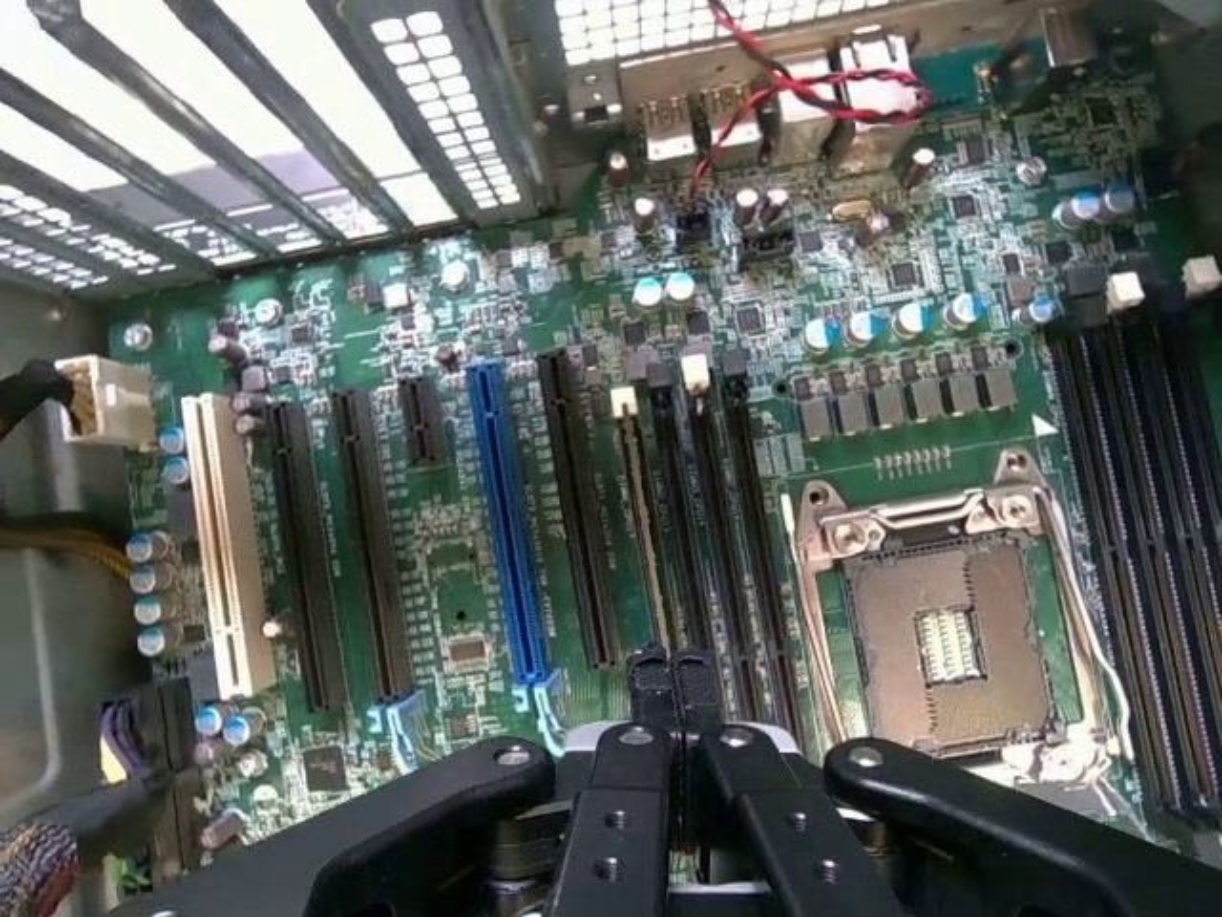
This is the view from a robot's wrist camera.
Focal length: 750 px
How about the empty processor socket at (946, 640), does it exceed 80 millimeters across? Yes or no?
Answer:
No.
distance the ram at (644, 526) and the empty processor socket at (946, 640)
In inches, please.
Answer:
3.5 inches.
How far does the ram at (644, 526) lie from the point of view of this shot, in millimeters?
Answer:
213 millimeters.
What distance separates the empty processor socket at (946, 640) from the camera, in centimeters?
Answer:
20.8 centimeters.
